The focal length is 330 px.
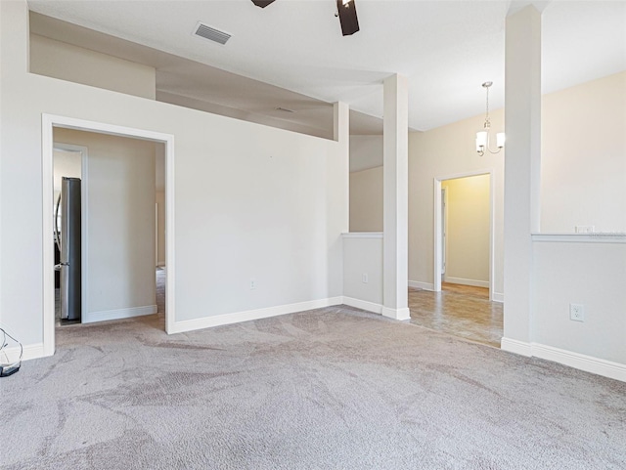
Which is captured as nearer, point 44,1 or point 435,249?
point 44,1

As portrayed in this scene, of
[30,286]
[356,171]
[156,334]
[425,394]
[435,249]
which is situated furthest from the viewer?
[356,171]

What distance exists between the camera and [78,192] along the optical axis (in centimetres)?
427

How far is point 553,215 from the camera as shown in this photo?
460 centimetres

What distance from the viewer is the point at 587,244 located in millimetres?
2527

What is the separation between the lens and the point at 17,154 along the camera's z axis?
2750 millimetres

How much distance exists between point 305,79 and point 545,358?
3938mm

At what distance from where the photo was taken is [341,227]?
16.4 feet

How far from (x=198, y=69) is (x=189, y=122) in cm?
107

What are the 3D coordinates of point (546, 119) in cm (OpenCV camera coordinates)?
(326, -161, 467)

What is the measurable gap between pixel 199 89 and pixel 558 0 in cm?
427

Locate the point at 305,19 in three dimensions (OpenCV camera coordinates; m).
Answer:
(-0.07, -1.99, 3.07)

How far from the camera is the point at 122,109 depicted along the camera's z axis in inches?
127

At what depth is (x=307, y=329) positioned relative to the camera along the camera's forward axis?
3.64 m

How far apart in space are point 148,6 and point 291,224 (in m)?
2.69

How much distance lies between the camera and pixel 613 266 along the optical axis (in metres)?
2.40

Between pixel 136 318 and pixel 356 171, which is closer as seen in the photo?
pixel 136 318

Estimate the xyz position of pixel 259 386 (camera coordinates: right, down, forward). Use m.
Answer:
(-0.36, 1.03, 2.28)

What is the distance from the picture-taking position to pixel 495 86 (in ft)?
14.6

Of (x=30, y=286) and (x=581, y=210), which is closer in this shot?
(x=30, y=286)

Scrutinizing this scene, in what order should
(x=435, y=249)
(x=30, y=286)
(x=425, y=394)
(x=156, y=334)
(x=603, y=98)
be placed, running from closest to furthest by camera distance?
(x=425, y=394)
(x=30, y=286)
(x=156, y=334)
(x=603, y=98)
(x=435, y=249)

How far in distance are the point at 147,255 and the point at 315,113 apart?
11.6 feet

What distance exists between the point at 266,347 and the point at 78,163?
5.59 m
